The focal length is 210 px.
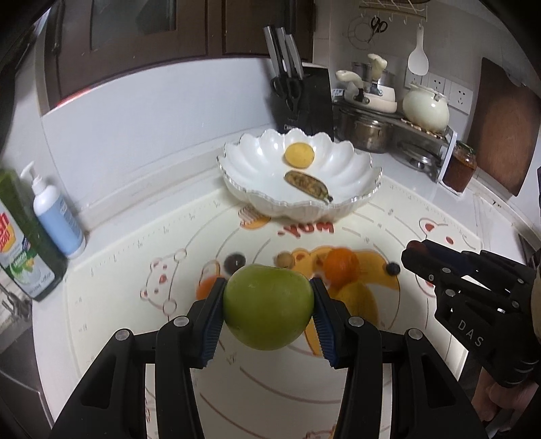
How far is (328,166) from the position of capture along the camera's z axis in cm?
42.3

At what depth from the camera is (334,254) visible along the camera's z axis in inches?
8.80

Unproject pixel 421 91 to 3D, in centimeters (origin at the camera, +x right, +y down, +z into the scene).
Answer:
(43.3, -39.1, 36.6)

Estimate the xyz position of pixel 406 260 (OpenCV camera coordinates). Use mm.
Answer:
(115, 26, 144)

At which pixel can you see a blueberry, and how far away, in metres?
[393, 268], 0.238 metres

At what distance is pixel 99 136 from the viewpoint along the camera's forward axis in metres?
0.249

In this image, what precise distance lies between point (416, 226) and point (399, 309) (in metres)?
0.188

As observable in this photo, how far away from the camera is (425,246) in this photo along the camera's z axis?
0.468ft

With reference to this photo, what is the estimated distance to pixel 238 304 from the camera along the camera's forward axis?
8.9cm

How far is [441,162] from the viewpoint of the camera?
0.432 meters

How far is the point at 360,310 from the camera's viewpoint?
0.576 feet

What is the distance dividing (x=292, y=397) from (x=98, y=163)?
17.78 inches

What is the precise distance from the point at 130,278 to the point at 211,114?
1.170 ft

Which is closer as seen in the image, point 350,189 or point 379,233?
point 379,233

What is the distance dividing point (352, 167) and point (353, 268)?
0.840 feet

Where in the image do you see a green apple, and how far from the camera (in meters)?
(269, 307), 0.085 meters

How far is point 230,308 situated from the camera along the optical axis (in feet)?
0.297

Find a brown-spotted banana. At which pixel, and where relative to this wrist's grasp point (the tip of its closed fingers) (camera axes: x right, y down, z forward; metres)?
(308, 186), offset (0.068, -0.108, 0.211)

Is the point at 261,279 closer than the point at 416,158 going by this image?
Yes

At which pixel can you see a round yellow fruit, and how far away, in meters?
(299, 154), 0.395 meters

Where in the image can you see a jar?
(459, 165)

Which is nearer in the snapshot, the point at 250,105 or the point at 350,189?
the point at 350,189

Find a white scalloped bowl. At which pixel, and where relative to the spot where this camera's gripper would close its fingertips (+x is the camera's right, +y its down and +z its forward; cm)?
[352, 169], offset (17.2, -15.7, 25.8)
